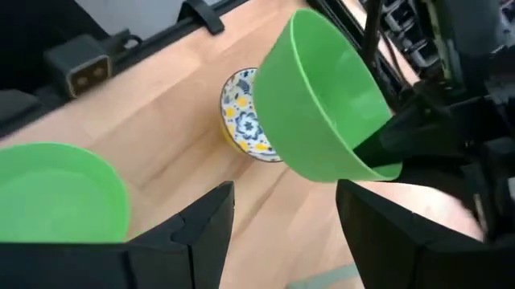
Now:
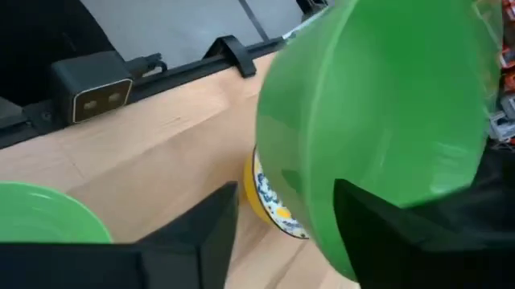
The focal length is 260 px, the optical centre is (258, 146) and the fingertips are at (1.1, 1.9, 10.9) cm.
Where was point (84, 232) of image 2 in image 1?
[100, 175]
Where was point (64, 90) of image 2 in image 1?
[59, 72]
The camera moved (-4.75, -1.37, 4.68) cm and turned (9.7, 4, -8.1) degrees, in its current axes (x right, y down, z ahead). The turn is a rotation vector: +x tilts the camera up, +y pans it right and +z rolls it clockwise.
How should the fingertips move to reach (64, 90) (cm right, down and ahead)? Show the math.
Same point in image 1: (59, 72)
Lens distortion: small
Corrected for the turn = (59, 72) rotated by (-9.7, -4, 8.1) degrees = (48, 86)
Parallax in x = 48 - 64 = -16 px
Pixels from centre = 48 - 258 = -210 px
Depth = (focal length × move right - pixels from centre × move ahead) / parallax = (260 × (-4.75) - (-210) × 4.68) / (-16) = (-1235 - (-982.8)) / (-16) = -252.2 / (-16) = 15.8 cm
Right of the camera ≈ -12.0 cm
Down from the camera ≈ -3.5 cm
From the fingertips = (right, down, depth) - fingertips = (-12.0, -3.5, 15.8) - (1.1, 1.9, 10.9) = (-13.1, -5.4, 4.9) cm
Between the fingers? no
